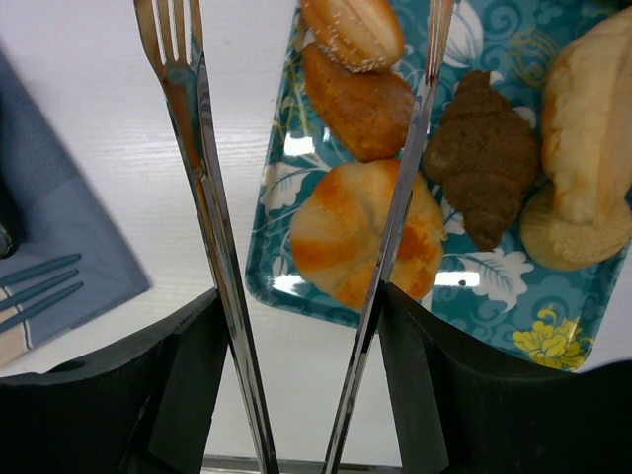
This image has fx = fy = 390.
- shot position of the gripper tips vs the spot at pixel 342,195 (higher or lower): lower
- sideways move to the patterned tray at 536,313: 0.172 m to the right
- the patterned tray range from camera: 0.294 m
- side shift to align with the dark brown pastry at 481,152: 0.104 m to the right
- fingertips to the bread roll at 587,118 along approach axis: 0.100 m
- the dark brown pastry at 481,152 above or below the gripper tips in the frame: above
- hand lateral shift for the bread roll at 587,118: 0.149 m to the right
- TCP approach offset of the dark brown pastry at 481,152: 0.108 m
